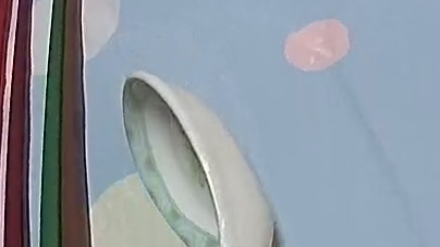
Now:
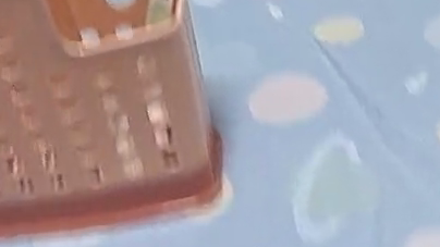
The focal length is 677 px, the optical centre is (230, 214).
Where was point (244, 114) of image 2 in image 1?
out of view
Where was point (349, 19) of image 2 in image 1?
out of view
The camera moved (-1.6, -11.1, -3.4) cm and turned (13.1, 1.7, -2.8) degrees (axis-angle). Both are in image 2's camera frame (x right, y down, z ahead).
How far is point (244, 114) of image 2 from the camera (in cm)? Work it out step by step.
In image 1: out of view, so can't triangulate
Depth ≈ 38.8 cm
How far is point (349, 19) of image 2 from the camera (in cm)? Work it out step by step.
In image 1: out of view, so can't triangulate
Depth ≈ 44.2 cm
